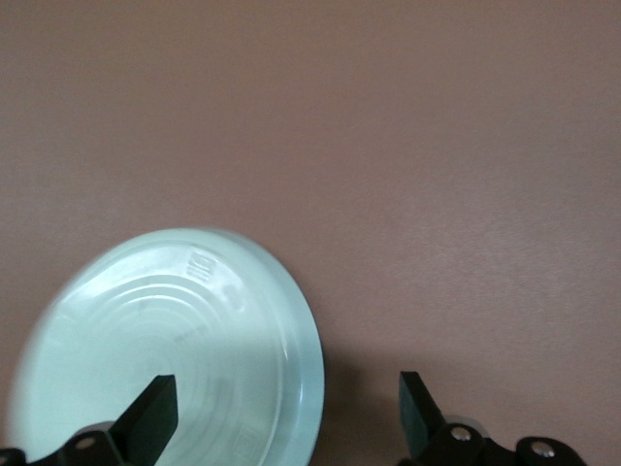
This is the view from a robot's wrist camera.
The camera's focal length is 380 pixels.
[INFO] sensor-to-spot at pixel [152, 447] distance: 12.8 cm
[INFO] dist the spot at pixel [139, 81] to the spot at pixel [337, 260]: 20.1 cm
[INFO] the spot at pixel [337, 260] depth value: 21.5 cm
